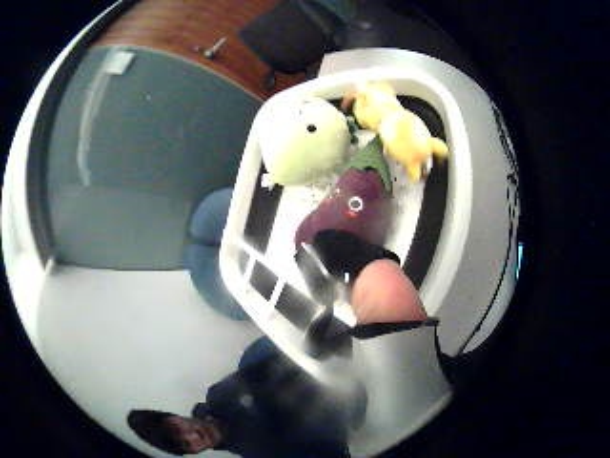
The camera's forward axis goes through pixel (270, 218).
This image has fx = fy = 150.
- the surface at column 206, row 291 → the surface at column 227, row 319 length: 12.0 inches.
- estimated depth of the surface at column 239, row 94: 30.6 inches.
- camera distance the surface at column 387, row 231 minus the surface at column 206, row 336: -26.1 inches.
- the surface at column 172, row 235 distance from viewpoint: 41.0 inches.
